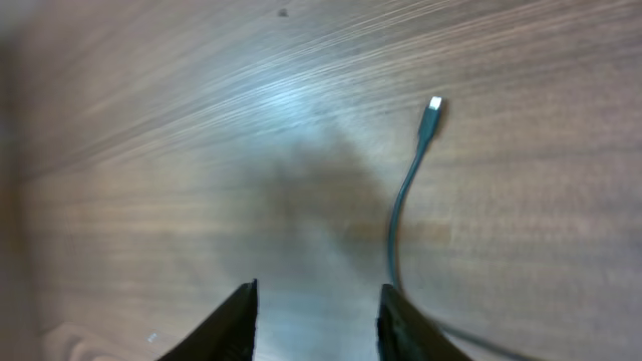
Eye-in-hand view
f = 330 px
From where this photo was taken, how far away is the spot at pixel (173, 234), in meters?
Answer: 0.411 meters
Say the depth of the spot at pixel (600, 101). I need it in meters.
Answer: 0.196 meters
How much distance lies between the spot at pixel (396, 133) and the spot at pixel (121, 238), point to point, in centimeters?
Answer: 42.6 centimeters
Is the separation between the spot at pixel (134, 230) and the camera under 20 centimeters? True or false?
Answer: false
